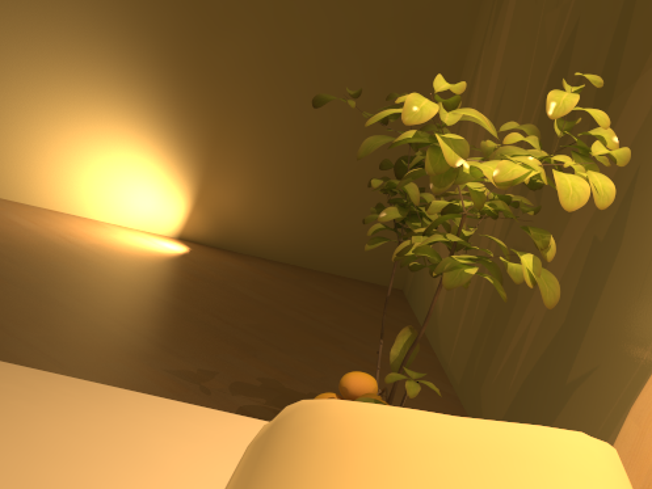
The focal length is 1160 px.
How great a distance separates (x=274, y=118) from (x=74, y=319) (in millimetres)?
1488

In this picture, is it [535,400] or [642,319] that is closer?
[642,319]

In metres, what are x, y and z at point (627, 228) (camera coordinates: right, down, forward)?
(0.59, -0.03, 2.37)

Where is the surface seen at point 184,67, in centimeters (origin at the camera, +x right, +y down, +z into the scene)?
(-52, -65, 429)

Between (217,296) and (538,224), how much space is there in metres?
1.18

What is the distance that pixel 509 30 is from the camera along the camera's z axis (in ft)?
12.4

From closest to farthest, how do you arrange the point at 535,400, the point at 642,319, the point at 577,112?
the point at 642,319 < the point at 535,400 < the point at 577,112

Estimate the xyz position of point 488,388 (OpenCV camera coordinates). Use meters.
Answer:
(0.42, 0.37, 3.05)

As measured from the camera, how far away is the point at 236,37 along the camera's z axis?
14.1ft

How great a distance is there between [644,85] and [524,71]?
1021 mm

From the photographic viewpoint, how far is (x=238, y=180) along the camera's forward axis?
4.39 metres

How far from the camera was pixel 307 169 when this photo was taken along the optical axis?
4404 mm

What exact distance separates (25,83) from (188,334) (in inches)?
59.7

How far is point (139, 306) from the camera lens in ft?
11.2

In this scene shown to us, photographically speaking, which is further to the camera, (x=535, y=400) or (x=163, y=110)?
(x=163, y=110)

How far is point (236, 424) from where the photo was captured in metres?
1.58

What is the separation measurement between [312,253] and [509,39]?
1.17 m

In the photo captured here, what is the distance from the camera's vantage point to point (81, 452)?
53.4 inches

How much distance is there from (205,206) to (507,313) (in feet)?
5.48

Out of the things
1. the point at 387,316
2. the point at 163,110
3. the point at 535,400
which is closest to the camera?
the point at 535,400

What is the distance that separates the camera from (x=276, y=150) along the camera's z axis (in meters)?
4.38

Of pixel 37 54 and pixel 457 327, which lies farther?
pixel 37 54

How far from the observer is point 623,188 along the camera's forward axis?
2446mm
